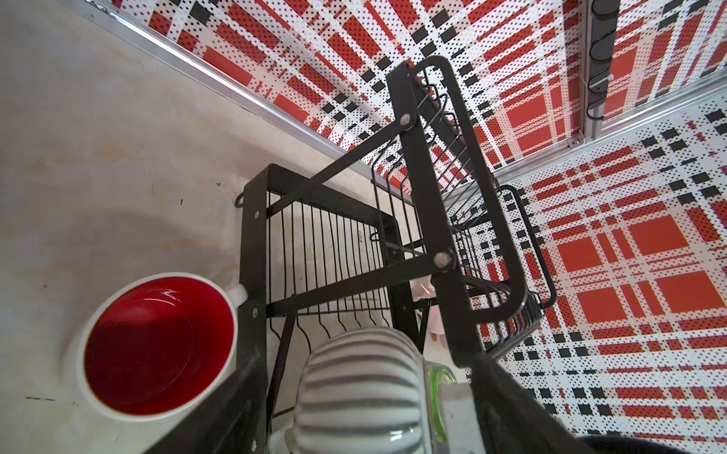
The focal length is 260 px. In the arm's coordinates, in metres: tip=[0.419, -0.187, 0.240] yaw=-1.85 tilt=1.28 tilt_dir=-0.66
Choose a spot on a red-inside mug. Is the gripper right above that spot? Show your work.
Red-inside mug: at (150, 352)
Spot straight below the gripper: (188, 395)
Gap right in the image ≈ -0.022 m
Gap up in the image ≈ 0.029 m
Image right, in the arm's axes = (cos(yaw), sin(yaw)) = (cos(-1.85), sin(-1.85)) = (-0.276, -0.961)
Image up, in the arm's axes = (-sin(yaw), cos(yaw)) = (0.961, -0.276)
Move = gap right · image right + gap up · image up = -0.022 · (-0.276, -0.961) + 0.029 · (0.961, -0.276) = (0.034, 0.013) m
Target = tip + move = (0.419, -0.187) + (0.034, 0.013) = (0.453, -0.174) m
Length of the move = √(0.034² + 0.013²) = 0.036 m
Lined up (within 0.02 m)? 0.036 ≥ 0.02, so no
